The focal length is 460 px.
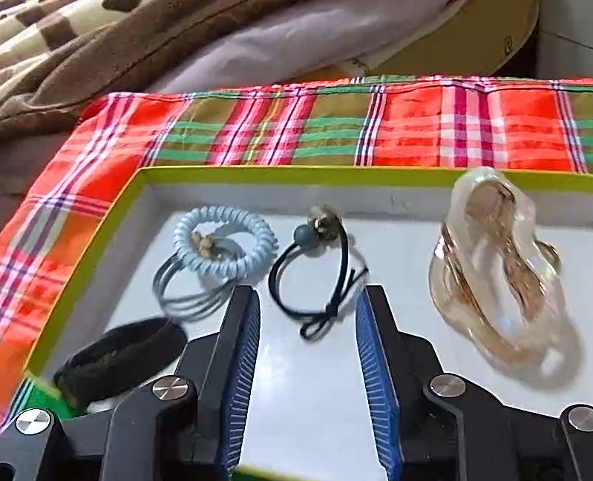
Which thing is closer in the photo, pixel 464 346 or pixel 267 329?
pixel 464 346

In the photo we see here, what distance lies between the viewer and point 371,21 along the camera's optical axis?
0.522 metres

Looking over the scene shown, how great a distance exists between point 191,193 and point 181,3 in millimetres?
342

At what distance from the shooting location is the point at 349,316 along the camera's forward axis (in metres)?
0.214

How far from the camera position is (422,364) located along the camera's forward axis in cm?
9.0

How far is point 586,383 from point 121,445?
18.4 cm

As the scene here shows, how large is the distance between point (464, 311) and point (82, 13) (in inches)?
32.43

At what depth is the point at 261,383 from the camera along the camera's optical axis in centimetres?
20.3

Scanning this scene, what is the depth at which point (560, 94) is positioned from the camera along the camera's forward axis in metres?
0.268

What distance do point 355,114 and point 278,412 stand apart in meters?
0.203

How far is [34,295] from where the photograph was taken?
26.9cm

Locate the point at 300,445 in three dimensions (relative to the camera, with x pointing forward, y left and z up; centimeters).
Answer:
(18.1, -0.1, -8.8)

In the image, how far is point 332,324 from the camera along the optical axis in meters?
0.214

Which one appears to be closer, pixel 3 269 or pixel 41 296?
pixel 41 296

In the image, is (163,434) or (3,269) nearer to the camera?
(163,434)

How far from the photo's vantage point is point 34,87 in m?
0.533

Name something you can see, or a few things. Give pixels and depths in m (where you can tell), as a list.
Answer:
- pale blue coil hair tie (226,241)
- black wristband (119,356): 0.176 m

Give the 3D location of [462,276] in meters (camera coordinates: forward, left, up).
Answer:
(0.178, -0.067, -0.016)
